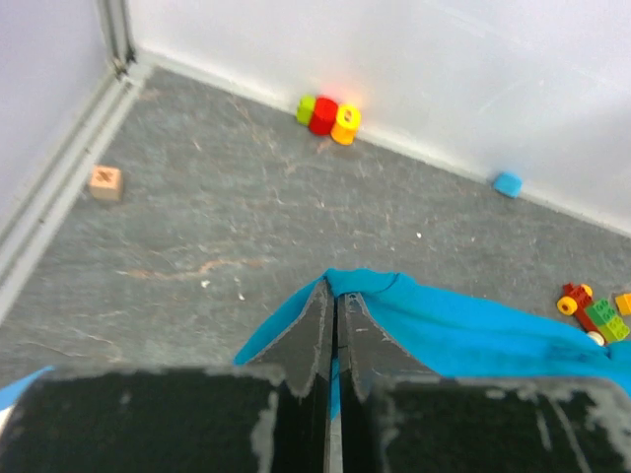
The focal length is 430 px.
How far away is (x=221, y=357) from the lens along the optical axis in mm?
502

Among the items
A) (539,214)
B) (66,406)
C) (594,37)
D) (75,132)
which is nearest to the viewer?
(66,406)

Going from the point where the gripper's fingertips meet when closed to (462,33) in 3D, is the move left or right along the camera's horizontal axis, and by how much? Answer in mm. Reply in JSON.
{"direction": "right", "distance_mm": 190}

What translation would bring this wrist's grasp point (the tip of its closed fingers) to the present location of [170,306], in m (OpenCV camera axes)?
(-0.179, 0.064, 0.365)

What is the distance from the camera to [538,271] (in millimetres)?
682

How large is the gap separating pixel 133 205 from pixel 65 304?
14.4 centimetres

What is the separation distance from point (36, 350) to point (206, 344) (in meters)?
0.170

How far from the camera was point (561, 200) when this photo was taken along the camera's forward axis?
76.3 cm

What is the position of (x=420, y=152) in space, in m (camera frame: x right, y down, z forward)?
(0.183, -0.147, 0.731)

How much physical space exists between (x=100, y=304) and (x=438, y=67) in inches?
21.33

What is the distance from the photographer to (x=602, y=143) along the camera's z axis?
648 millimetres

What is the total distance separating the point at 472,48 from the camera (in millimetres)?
572

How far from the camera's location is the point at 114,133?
60.1 centimetres

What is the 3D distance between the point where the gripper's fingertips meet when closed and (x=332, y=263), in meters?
0.446

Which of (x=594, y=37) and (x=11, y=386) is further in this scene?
(x=594, y=37)

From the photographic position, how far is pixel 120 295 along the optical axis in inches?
19.94

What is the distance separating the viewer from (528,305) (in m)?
0.646

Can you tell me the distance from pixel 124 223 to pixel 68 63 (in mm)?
232

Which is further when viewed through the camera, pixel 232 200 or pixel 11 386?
pixel 232 200

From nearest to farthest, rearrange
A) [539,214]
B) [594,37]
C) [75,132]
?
[594,37], [75,132], [539,214]

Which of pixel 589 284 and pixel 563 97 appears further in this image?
pixel 589 284

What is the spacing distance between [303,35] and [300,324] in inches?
23.62

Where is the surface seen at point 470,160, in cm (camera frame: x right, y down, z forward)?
(27.6, -13.5, 73.7)

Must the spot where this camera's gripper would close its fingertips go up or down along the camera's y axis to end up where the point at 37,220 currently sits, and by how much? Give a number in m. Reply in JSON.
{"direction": "up", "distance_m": 0.038}

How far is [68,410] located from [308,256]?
1.826ft

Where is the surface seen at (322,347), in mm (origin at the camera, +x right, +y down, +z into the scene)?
(2, 23, 89)

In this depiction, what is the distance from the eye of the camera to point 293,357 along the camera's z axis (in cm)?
8.3
